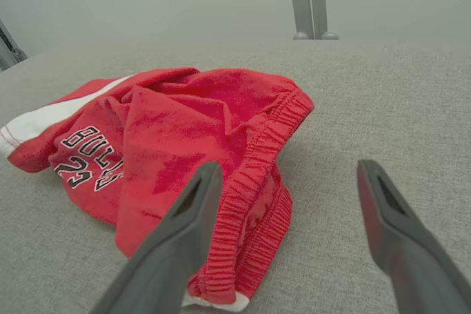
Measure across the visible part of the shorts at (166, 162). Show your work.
Real size ≈ 12.8 cm
Endpoints: (115, 226), (243, 69)
Size in pixels = √((243 − 115)² + (226 − 69)²) = 203 px
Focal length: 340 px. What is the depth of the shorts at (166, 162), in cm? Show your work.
Distance from the camera = focal length × real size ÷ size in pixels = 340 × 12.8 ÷ 203 = 21.4 cm
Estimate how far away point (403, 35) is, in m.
0.72
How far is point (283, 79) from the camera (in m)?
0.22
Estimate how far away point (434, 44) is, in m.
0.41
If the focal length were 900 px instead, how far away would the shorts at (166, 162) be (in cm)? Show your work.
Distance from the camera = focal length × real size ÷ size in pixels = 900 × 12.8 ÷ 203 = 56.7 cm
